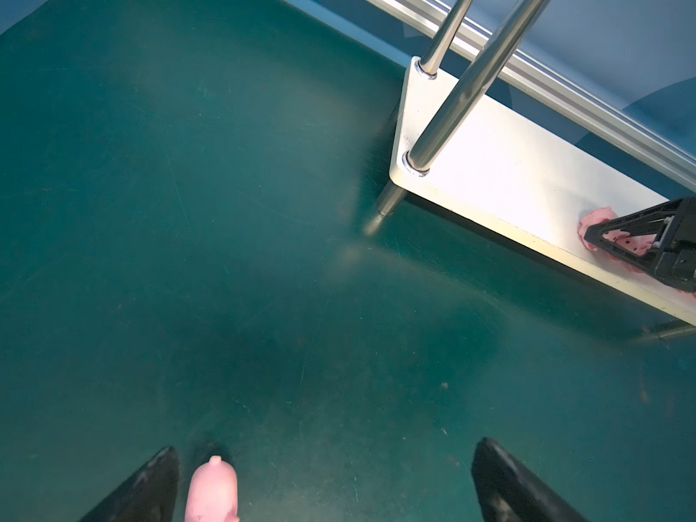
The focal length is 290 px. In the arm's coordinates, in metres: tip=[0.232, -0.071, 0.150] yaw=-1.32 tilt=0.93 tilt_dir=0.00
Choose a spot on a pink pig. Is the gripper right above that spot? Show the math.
Pink pig: at (213, 490)
Where the gripper would land: (260, 440)
Error right in the image ≈ -0.029 m
Error up in the image ≈ -0.025 m
Image right, in the arm's axes = (cos(yaw), sin(yaw)) = (cos(-1.32), sin(-1.32)) = (0.248, -0.969)
Image up, in the arm's axes = (-sin(yaw), cos(yaw)) = (0.969, 0.248)
Move = error right · image right + error up · image up = -0.029 · (0.248, -0.969) + (-0.025) · (0.969, 0.248) = (-0.031, 0.022) m
New position = tip + move = (0.232, -0.071) + (-0.031, 0.022) = (0.201, -0.049) m
Length of the move = √((-0.031)² + 0.022²) = 0.038 m
Lined up (within 0.02 m)? 0.038 ≥ 0.02, so no
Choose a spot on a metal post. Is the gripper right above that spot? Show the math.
Metal post: at (483, 71)
Where the gripper would land: (260, 440)
Error right in the image ≈ 0.112 m
Error up in the image ≈ 0.216 m
Image right, in the arm's axes = (cos(yaw), sin(yaw)) = (cos(-1.32), sin(-1.32)) = (0.248, -0.969)
Image up, in the arm's axes = (-sin(yaw), cos(yaw)) = (0.969, 0.248)
Move = error right · image right + error up · image up = 0.112 · (0.248, -0.969) + 0.216 · (0.969, 0.248) = (0.237, -0.055) m
New position = tip + move = (0.232, -0.071) + (0.237, -0.055) = (0.469, -0.126) m
Length of the move = √(0.237² + (-0.055)²) = 0.243 m
Lined up (within 0.02 m)? 0.243 ≥ 0.02, so no
